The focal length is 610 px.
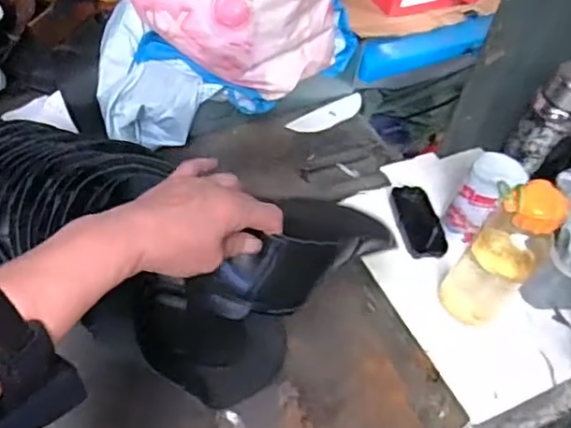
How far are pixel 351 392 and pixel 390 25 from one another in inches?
22.49

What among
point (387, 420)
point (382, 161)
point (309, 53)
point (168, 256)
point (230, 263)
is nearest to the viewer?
point (168, 256)

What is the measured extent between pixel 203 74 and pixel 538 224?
473 mm

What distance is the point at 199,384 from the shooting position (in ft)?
2.239

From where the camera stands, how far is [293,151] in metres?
0.935

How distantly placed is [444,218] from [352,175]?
5.58 inches

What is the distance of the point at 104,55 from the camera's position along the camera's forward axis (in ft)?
2.863

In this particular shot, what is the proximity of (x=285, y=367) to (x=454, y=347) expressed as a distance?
202 mm

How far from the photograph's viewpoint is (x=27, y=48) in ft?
3.224

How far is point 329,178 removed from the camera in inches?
35.67

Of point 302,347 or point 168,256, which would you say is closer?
point 168,256

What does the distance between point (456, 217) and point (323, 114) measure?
0.962ft

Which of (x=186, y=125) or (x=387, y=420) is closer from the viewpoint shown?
(x=387, y=420)

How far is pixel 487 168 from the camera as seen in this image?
0.782 meters

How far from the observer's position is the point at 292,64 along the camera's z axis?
2.736 ft

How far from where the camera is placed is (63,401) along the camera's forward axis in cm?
37.2

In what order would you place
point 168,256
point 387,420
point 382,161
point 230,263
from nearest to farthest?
1. point 168,256
2. point 230,263
3. point 387,420
4. point 382,161

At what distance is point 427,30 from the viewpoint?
101.8cm

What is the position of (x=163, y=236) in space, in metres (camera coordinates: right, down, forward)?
(-0.080, 0.015, 0.394)

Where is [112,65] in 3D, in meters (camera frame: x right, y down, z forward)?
(-0.258, -0.222, 0.871)

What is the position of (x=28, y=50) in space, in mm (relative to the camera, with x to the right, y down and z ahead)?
(-443, -282, 987)

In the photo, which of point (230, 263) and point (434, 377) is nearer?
point (230, 263)

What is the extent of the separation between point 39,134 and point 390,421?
0.525 meters
